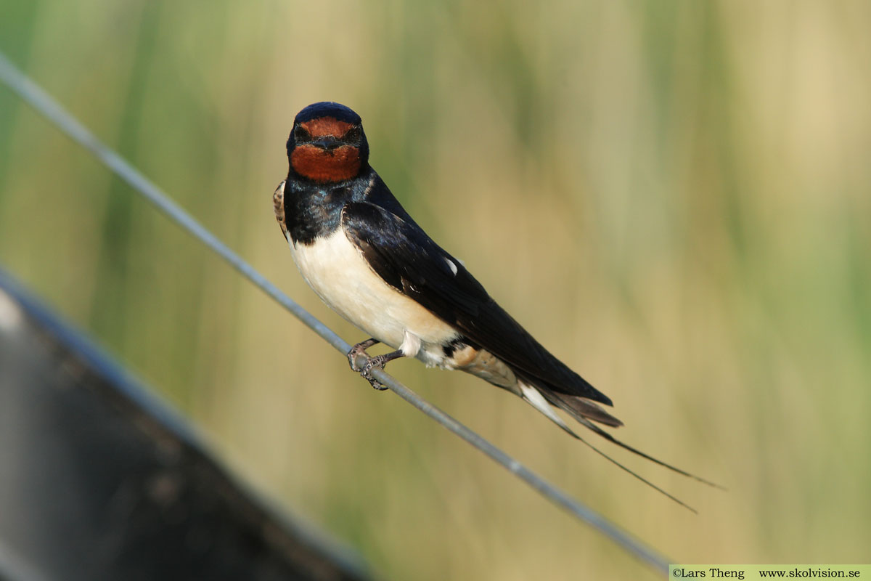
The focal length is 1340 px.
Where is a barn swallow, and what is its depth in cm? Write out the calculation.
Location: (409, 279)
Opposite edges: (287, 144), (680, 502)
Size in pixels = sqrt((680 - 287)**2 + (502 - 144)**2) = 532 px
Real size ~ 16.5 cm
Depth = focal length * real size / size in pixels = 1340 * 16.5 / 532 = 41.6 cm
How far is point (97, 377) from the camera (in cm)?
41.2
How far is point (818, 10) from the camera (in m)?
0.56
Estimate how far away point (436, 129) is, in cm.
58.5
